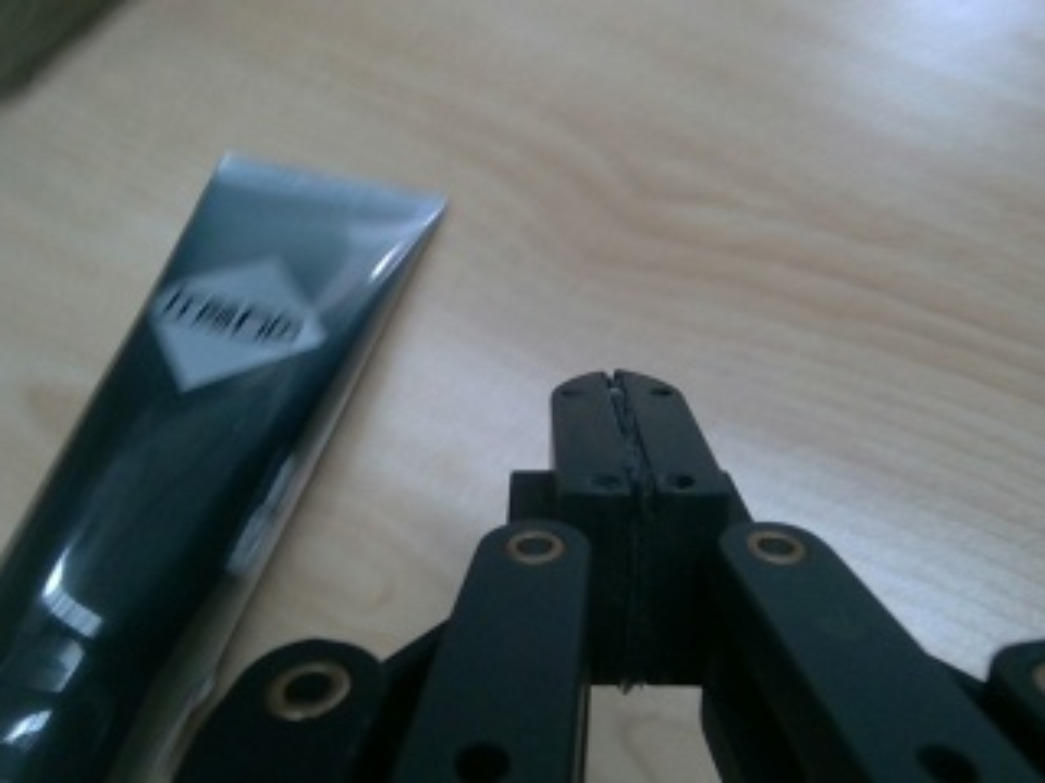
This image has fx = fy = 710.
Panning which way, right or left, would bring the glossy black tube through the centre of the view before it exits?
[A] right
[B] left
B
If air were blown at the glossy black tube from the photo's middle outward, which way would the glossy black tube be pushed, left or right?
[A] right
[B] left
B
